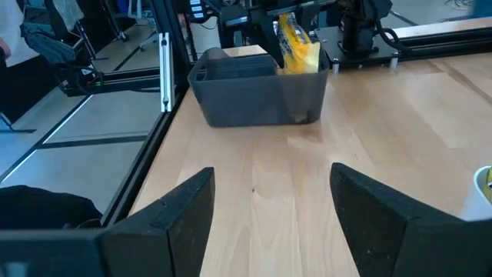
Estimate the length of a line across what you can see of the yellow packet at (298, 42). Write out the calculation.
Actual size ≈ 4.5 cm
Endpoints: (279, 44), (312, 42)
Size in the image = √((312 − 279)² + (44 − 42)²) = 33 px
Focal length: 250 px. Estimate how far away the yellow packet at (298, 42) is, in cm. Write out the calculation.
Distance from the camera = focal length × actual size / size in the image = 250 × 4.5 / 33 = 34.1 cm
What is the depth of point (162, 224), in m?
0.060
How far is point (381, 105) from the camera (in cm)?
37.9
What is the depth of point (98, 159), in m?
1.626
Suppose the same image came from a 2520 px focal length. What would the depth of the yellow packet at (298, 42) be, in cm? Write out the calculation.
Distance from the camera = focal length × actual size / size in the image = 2520 × 4.5 / 33 = 343.6 cm
